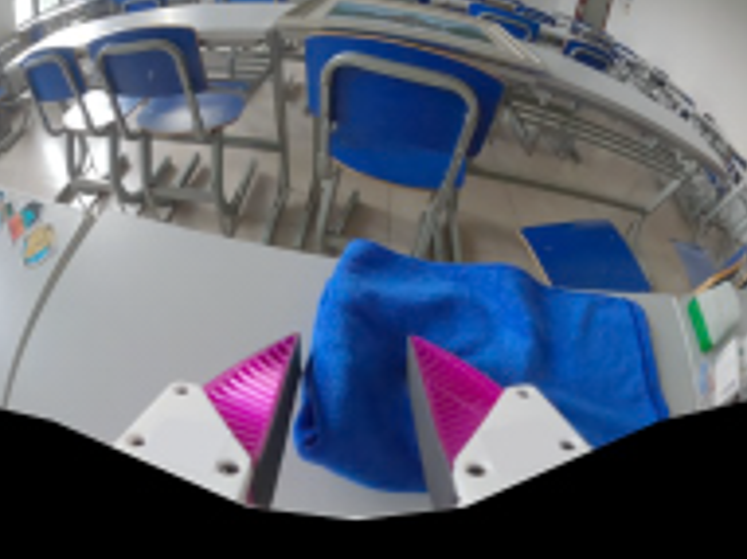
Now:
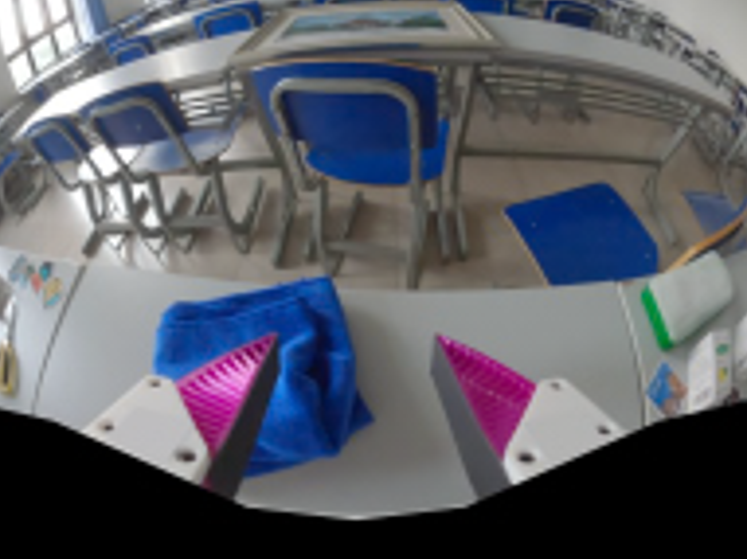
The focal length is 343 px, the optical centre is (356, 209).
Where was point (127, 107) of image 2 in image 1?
[146, 49]
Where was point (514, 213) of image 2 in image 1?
[529, 234]
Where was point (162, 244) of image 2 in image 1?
[138, 211]
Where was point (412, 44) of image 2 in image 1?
[466, 51]
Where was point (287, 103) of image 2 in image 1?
[336, 80]
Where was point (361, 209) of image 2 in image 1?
[357, 209]
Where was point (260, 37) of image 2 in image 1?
[308, 7]
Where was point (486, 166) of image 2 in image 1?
[481, 187]
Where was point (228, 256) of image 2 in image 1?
[210, 235]
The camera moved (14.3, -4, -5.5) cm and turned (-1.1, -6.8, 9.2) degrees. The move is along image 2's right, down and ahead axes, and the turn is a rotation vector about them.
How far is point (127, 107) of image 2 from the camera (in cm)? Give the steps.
In image 1: (146, 49)
Lens distortion: too large to triangulate
Depth ~ 75.8 cm
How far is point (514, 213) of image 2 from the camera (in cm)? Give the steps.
In image 1: (529, 234)
Lens distortion: too large to triangulate
Depth ~ 78.5 cm
